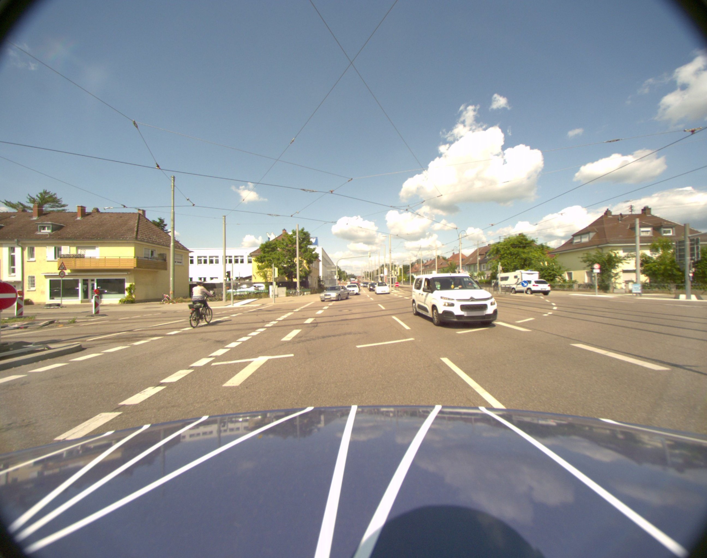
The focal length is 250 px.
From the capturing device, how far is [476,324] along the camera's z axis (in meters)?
8.67

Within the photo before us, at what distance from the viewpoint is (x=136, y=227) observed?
2659 cm

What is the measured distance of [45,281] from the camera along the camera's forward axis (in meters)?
24.5

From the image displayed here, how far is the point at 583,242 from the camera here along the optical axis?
120 feet

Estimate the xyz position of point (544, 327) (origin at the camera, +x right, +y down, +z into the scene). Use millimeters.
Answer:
(6342, 1533, 8285)

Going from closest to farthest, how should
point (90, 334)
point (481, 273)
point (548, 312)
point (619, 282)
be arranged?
point (90, 334)
point (548, 312)
point (619, 282)
point (481, 273)

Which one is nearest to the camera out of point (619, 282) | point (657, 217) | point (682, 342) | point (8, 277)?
point (682, 342)

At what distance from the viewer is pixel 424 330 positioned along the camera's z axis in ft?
26.9

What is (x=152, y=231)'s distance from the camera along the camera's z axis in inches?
1141

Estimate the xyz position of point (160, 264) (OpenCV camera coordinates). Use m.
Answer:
(-21.06, -1.86, 26.86)

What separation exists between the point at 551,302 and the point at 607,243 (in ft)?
78.7

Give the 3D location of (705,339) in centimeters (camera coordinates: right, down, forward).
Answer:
(945, 155, 670)

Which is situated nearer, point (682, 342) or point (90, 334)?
point (682, 342)

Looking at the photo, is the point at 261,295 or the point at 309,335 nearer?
the point at 309,335

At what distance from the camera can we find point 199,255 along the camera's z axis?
59.5 metres

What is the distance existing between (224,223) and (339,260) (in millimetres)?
16590

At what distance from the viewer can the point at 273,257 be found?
31.0 m

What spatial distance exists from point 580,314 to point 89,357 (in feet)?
57.8

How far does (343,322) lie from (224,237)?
1901cm

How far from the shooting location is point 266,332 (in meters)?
8.69

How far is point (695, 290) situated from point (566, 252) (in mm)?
14423

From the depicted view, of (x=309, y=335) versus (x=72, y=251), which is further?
(x=72, y=251)

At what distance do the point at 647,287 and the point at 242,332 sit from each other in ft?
137
